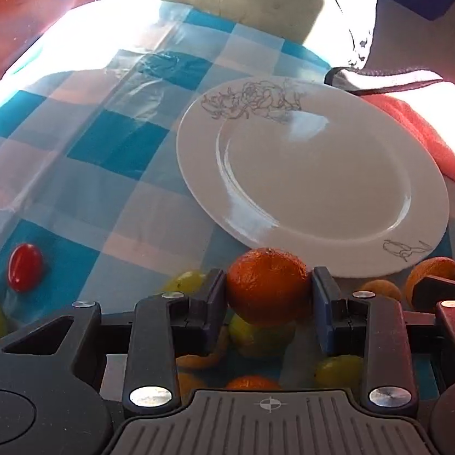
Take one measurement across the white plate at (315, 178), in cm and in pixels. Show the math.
Physical span: about 20.2 cm
Edge pixels: (179, 126), (447, 221)
Span in the image = sqrt((447 - 179)^2 + (221 - 126)^2) = 284 px
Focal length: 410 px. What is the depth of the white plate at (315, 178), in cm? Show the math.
Distance from the camera = focal length * physical span / span in the image = 410 * 20.2 / 284 = 29.2 cm
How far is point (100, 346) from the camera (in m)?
0.086
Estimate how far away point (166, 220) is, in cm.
23.9
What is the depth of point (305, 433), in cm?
5.2
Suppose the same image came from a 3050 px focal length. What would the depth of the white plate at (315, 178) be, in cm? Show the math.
Distance from the camera = focal length * physical span / span in the image = 3050 * 20.2 / 284 = 216.9 cm
